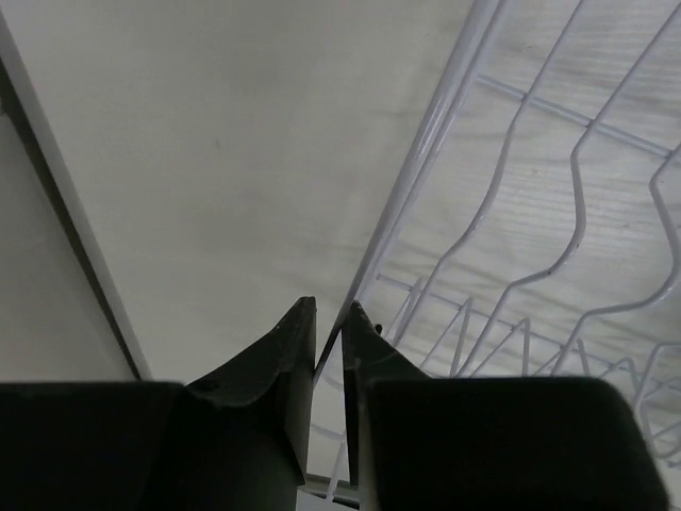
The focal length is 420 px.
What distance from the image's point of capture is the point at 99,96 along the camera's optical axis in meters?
0.218

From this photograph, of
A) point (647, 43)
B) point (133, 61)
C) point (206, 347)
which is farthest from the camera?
point (206, 347)

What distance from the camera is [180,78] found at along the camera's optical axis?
203mm

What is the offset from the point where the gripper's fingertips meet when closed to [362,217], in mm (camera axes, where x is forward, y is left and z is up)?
(81, -16, 40)

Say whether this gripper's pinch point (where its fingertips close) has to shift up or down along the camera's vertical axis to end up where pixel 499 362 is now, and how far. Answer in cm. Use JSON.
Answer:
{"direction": "down", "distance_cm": 5.1}

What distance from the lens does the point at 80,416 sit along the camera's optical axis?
0.032 metres

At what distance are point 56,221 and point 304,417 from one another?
1.118ft

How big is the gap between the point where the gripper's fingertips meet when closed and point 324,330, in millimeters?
146

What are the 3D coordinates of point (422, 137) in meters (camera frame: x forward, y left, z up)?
(0.197, -0.038, 0.059)

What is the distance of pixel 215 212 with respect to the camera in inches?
9.80

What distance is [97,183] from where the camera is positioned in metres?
0.254

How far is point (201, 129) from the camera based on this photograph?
21.8 cm

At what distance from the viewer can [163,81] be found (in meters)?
0.206

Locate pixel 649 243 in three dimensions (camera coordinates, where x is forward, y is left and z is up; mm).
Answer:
(206, -153, 9)

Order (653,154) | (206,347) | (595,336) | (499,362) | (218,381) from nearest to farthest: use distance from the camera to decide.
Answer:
(218,381), (653,154), (595,336), (499,362), (206,347)

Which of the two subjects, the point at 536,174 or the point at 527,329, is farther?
the point at 527,329

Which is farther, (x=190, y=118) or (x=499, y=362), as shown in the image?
(x=499, y=362)

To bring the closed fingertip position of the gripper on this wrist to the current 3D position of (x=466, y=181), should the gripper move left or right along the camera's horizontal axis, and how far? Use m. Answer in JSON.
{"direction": "right", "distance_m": 0.067}

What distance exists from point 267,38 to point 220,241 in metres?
0.124

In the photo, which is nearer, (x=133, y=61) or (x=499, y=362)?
(x=133, y=61)

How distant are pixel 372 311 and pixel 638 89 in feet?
0.581

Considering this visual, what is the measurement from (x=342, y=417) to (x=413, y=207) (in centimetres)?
21.1

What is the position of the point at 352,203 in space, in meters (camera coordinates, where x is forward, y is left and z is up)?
(0.226, -0.005, 0.031)

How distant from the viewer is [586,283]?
0.227 m

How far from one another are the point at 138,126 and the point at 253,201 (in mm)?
73

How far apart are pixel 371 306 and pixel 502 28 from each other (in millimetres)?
166

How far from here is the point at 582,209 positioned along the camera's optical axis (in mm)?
202
